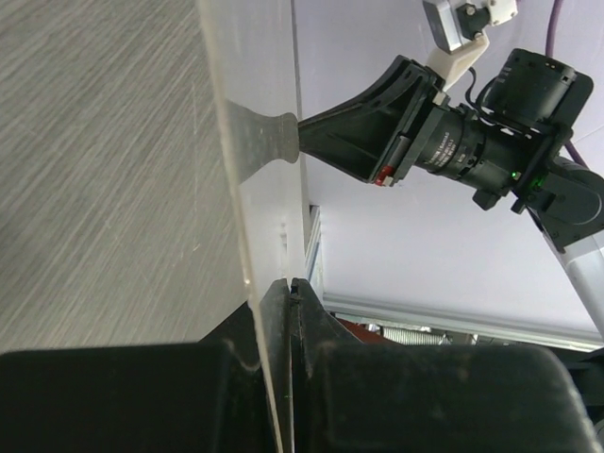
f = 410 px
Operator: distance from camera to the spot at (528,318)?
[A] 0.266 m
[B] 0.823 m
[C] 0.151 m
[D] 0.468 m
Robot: [B] 0.823 m
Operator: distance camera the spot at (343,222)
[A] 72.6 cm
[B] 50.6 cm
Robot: [A] 72.6 cm
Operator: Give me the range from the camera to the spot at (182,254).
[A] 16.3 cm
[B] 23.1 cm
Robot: [B] 23.1 cm
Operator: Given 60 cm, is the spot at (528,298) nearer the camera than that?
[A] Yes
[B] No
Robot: [B] No
